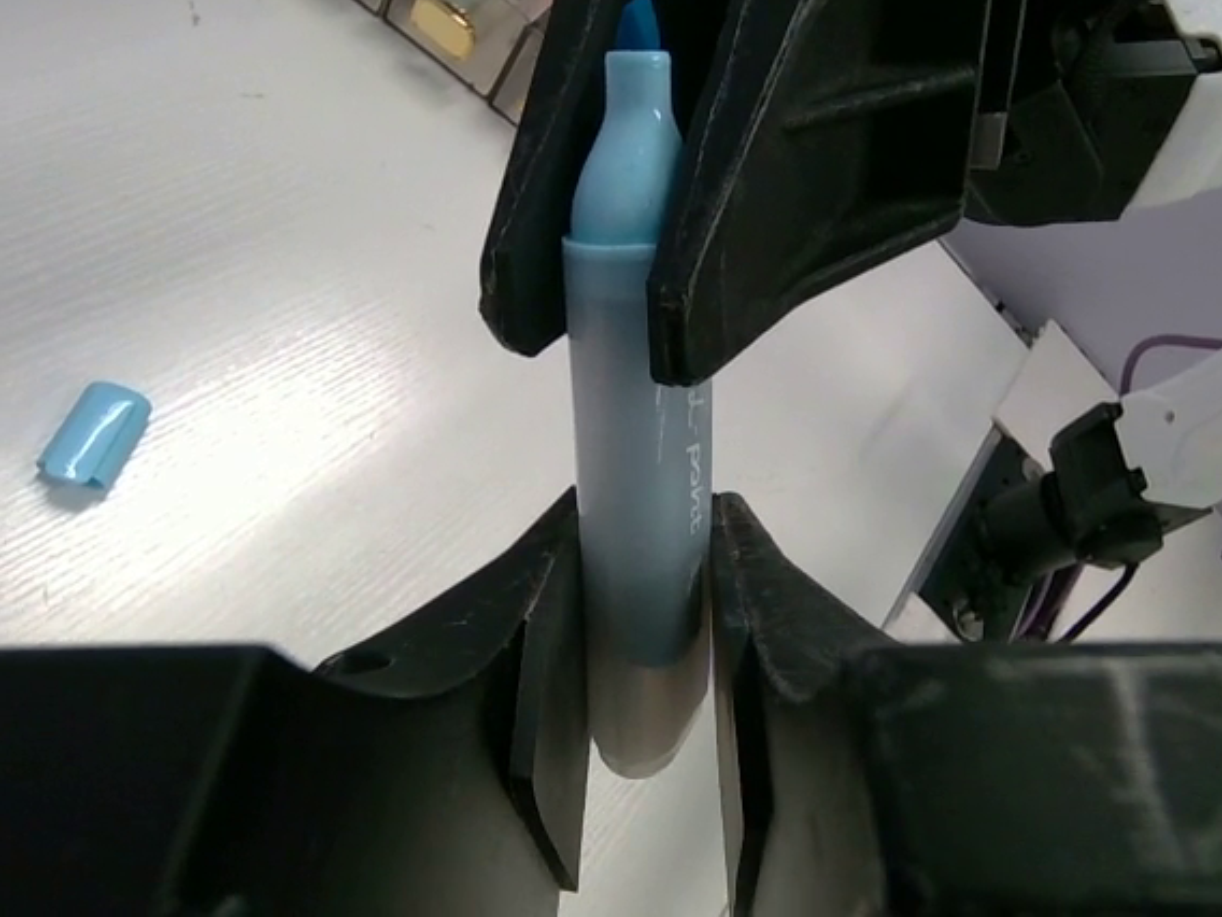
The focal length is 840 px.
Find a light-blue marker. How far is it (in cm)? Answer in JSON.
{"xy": [642, 431], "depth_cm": 10.5}
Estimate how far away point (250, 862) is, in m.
0.040
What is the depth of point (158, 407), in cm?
33.8
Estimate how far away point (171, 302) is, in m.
0.359
